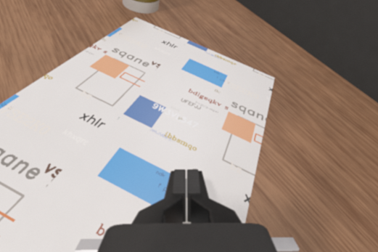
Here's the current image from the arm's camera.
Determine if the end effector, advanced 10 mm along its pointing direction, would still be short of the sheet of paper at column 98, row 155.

Yep

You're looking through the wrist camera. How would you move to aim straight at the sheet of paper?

66 mm to the left, 7 mm up

